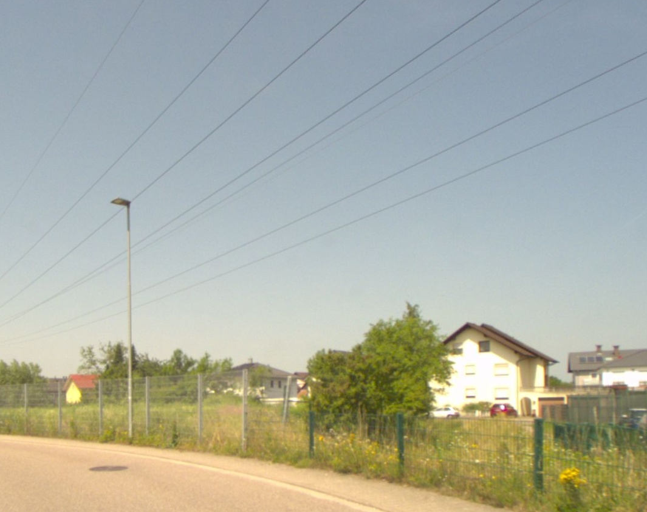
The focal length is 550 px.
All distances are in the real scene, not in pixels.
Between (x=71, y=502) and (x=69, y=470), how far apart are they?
12.9ft

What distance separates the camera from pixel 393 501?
25.9ft

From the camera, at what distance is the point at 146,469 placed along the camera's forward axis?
11.2 m

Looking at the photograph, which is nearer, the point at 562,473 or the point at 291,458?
the point at 562,473

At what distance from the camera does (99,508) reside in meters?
7.28

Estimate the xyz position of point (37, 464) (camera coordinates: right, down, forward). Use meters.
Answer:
(-6.97, 4.89, 11.92)

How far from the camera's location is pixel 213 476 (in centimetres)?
1037

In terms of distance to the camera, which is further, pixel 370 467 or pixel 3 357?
pixel 3 357

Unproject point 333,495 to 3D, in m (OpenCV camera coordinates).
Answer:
(0.22, 3.67, 8.45)

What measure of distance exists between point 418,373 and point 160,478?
90.1ft

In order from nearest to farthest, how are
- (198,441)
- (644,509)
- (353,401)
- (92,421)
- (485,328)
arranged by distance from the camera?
1. (644,509)
2. (198,441)
3. (92,421)
4. (353,401)
5. (485,328)

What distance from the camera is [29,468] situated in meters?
11.2

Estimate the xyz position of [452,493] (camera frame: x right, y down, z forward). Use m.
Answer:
(1.83, 3.29, 7.95)

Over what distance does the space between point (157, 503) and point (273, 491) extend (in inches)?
80.4

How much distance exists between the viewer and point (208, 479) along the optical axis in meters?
10.0

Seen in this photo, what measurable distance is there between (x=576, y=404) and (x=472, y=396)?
1356 inches

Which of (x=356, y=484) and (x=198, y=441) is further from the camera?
(x=198, y=441)

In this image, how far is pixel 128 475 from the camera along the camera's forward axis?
34.1 ft

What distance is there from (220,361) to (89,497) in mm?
59159

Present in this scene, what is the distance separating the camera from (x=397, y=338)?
3867cm

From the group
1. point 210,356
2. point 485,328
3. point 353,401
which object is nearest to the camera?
point 353,401

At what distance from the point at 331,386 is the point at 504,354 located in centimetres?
5325

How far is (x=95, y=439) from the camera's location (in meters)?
16.8
